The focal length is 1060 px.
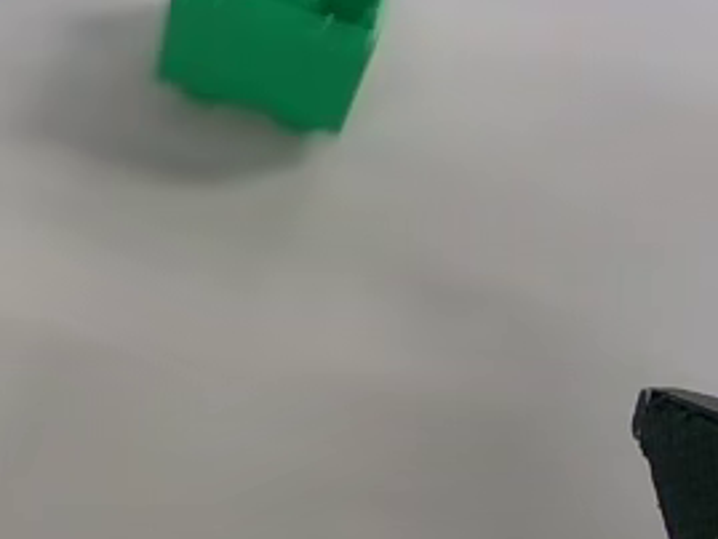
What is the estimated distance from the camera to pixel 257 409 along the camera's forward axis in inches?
5.30

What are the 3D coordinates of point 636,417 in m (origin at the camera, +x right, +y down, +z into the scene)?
(0.027, 0.015, 0.106)

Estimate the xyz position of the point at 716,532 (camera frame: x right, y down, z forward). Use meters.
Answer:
(0.030, 0.022, 0.091)

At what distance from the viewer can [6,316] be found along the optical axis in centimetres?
13.4

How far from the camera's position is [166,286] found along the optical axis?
0.147m

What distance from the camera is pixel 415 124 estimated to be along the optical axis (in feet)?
0.596

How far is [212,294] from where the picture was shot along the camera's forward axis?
148 mm

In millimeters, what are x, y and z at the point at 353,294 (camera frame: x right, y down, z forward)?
(-1, 4, 154)

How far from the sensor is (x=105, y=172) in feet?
0.520

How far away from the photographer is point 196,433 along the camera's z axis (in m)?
0.129

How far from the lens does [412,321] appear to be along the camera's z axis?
152 mm

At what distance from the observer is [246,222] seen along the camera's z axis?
0.159 metres
